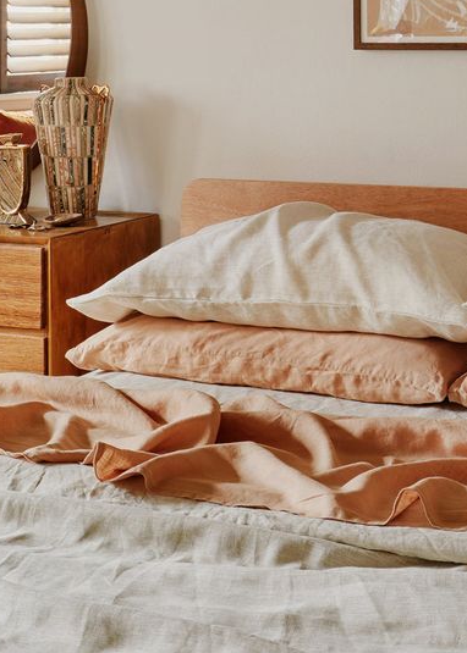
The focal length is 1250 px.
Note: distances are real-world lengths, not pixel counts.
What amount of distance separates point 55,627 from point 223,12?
1.91 metres

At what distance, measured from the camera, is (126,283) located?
2.34 meters

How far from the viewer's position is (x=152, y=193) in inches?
120

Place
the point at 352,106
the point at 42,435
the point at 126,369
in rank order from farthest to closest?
the point at 352,106, the point at 126,369, the point at 42,435

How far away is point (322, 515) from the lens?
62.2 inches

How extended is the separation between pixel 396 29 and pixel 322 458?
1258 mm

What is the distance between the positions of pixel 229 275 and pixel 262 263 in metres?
0.06

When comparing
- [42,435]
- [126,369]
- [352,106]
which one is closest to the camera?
[42,435]

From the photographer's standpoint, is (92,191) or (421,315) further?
(92,191)

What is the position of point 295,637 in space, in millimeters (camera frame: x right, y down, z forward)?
(62, 307, 1274)

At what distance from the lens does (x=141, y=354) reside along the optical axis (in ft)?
7.50

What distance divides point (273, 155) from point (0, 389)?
3.56 feet

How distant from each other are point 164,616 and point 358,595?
0.69 ft

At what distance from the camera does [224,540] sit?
1.48 metres

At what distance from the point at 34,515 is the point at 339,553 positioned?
38 centimetres

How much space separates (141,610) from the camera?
49.7 inches

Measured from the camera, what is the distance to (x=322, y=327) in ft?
7.28

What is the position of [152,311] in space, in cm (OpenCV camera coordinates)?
(-15, -3, 234)

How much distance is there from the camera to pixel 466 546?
1464 mm

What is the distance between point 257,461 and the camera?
5.69 ft

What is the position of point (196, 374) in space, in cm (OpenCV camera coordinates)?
(-6, 8, 224)

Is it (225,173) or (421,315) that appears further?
(225,173)
